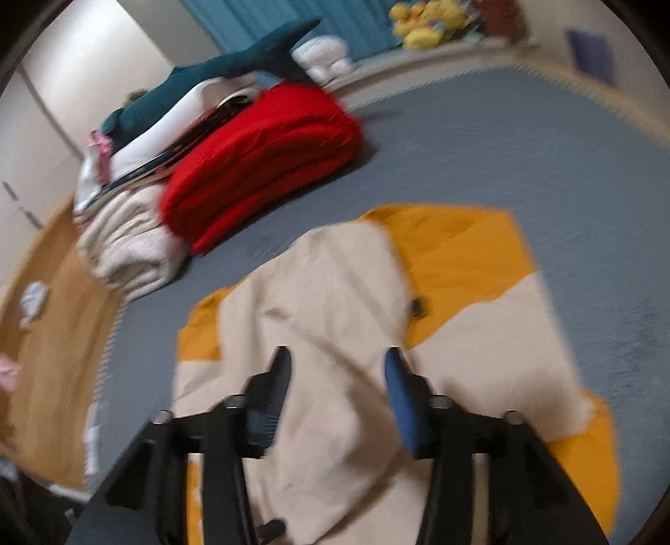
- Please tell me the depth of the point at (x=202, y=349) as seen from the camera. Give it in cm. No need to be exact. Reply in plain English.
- The z-distance from the camera to the point at (x=202, y=349) is 37 centimeters.
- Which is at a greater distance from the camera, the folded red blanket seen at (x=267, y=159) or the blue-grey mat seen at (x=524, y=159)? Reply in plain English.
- Of the two, the folded red blanket seen at (x=267, y=159) and the blue-grey mat seen at (x=524, y=159), the farther is the folded red blanket.
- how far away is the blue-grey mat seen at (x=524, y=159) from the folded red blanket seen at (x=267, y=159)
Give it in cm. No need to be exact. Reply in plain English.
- A string stretched from the folded red blanket seen at (x=267, y=159) to the blue-grey mat seen at (x=524, y=159) would measure 50 centimeters.
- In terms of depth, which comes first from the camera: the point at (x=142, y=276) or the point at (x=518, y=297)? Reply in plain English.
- From the camera's viewpoint, the closer of the point at (x=142, y=276) and the point at (x=518, y=297) is the point at (x=518, y=297).
